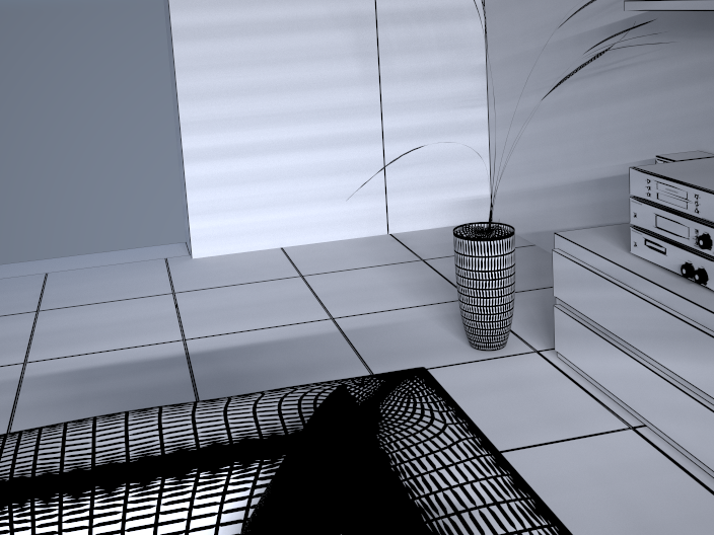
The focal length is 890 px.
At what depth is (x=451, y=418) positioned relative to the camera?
5.40 ft

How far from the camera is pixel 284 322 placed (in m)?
3.70

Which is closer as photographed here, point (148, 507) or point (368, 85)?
point (148, 507)

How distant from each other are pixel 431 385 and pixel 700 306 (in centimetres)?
96

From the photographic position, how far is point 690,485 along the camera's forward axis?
2.44m

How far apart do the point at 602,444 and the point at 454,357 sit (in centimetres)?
74

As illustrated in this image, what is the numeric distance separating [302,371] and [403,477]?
1783 millimetres

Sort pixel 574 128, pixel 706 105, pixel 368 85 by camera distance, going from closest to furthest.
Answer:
1. pixel 706 105
2. pixel 574 128
3. pixel 368 85

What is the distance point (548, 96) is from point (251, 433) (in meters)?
2.97

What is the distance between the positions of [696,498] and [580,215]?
1860mm

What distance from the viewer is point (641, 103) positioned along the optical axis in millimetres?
3450

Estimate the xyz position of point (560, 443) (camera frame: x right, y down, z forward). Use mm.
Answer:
(576, 492, 2676)

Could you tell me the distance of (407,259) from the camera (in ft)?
14.5

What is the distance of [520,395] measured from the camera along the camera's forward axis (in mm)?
2973

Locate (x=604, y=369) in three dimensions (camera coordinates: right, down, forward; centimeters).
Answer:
(76, 31, 288)

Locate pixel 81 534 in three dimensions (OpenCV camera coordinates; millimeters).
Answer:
(-458, 439, 1538)

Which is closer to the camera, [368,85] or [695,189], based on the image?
[695,189]

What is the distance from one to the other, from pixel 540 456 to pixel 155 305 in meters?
1.99

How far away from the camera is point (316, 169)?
4.69 meters

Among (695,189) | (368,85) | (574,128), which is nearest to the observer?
(695,189)

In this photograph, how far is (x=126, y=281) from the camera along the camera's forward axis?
434 cm

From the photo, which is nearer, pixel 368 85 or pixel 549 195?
pixel 549 195

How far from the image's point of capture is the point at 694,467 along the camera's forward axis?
8.29ft
